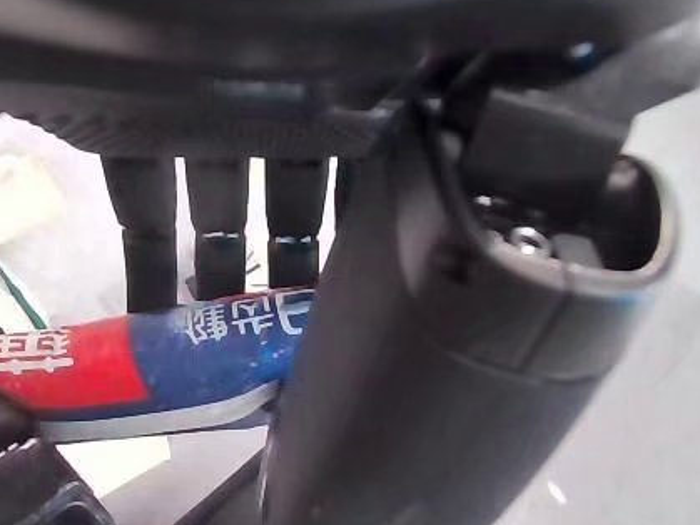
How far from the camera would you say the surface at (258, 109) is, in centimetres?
5.7
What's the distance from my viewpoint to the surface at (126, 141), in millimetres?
65
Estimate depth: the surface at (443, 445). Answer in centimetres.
6.7
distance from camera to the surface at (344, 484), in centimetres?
7.5
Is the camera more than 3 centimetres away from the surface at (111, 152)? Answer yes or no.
Yes.
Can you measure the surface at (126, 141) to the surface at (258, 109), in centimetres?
2.1
